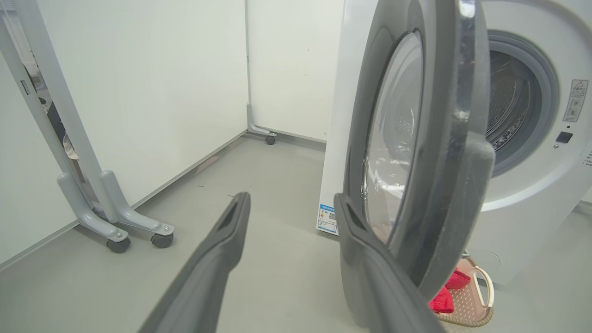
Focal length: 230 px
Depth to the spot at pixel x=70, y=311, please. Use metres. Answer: Around 0.444 metres
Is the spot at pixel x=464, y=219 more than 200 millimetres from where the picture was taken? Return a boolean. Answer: False
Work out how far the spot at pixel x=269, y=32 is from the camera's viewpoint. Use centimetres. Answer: Around 97.7 centimetres
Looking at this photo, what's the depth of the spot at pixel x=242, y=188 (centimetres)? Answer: Around 84.2 centimetres
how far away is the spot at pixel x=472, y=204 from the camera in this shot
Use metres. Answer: Around 0.112 metres
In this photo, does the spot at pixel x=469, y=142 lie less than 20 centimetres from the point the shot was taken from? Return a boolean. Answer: True
